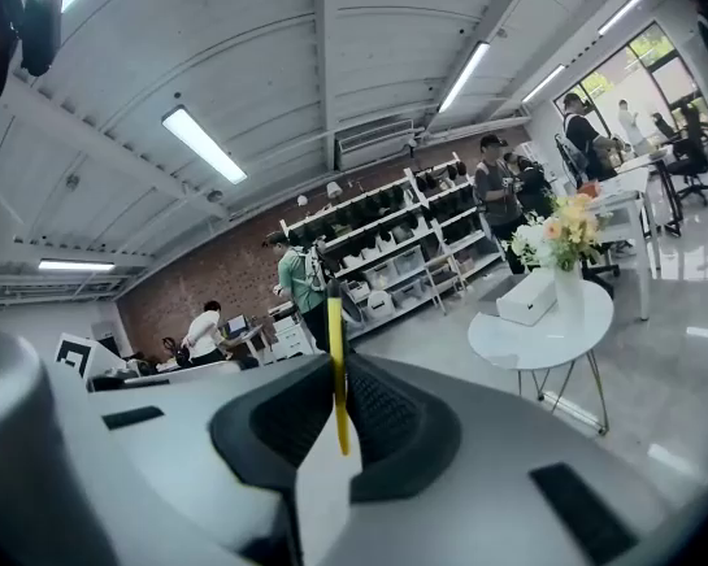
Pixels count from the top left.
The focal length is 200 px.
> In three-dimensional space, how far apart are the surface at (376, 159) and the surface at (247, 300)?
3.40 meters
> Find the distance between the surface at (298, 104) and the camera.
1.56 meters
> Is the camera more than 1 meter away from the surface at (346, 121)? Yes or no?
yes
